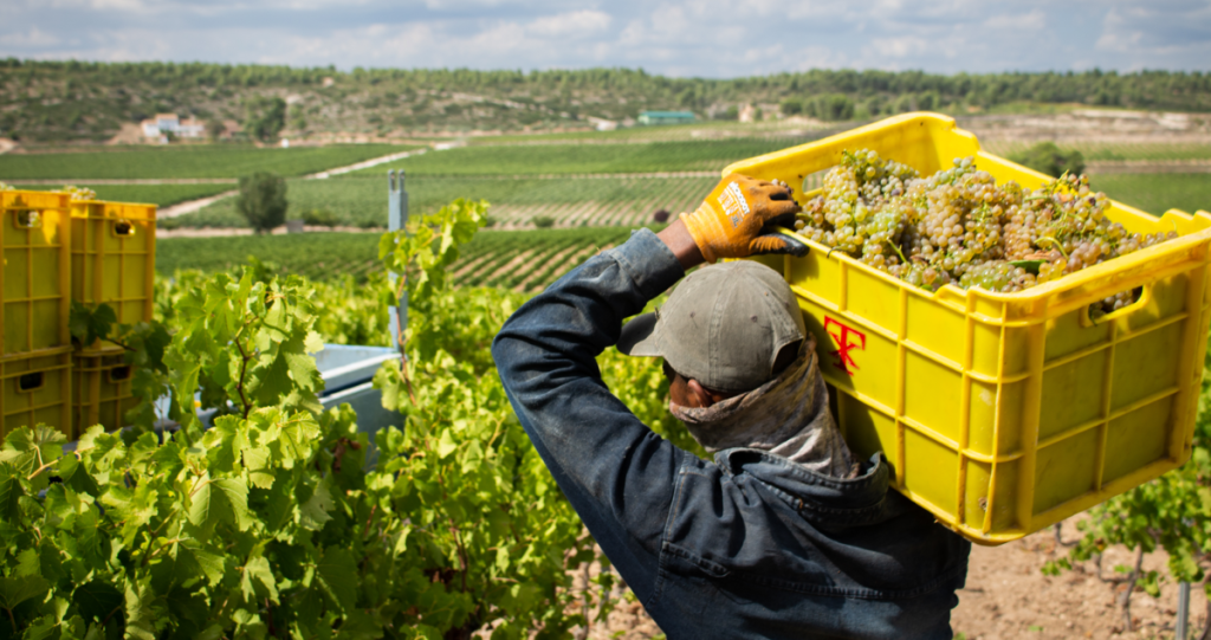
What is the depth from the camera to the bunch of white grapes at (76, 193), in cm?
285.2
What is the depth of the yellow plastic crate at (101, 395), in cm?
281.2
